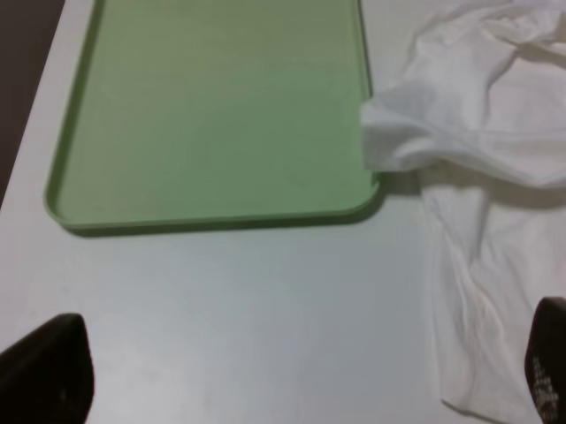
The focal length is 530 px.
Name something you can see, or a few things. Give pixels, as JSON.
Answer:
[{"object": "tray", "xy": [213, 116]}]

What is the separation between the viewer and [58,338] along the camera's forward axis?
0.110 meters

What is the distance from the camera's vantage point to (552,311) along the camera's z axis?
114mm

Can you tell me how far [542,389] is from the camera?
11.7 cm

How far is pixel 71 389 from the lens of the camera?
0.114m

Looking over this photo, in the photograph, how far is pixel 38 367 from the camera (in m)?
0.102
